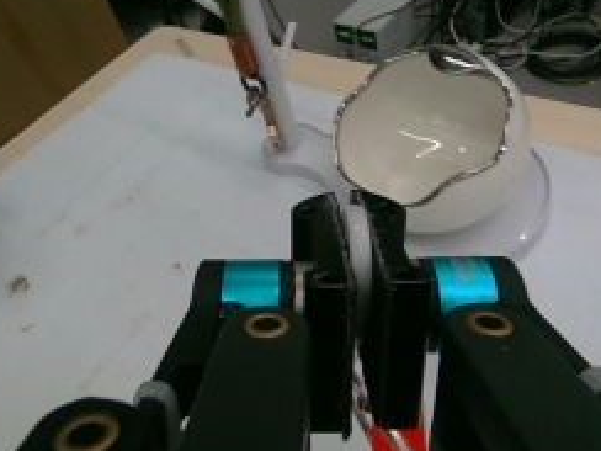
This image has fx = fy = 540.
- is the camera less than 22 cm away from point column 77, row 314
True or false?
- False.
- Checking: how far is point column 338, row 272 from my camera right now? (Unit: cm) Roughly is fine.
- Approximately 9 cm.
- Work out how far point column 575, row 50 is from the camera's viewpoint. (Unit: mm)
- Approximately 1515 mm.
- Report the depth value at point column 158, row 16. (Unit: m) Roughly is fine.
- Approximately 2.25 m.
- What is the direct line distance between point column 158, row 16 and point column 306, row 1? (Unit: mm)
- Approximately 652 mm.
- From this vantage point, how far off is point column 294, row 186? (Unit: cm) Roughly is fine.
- Approximately 48 cm.
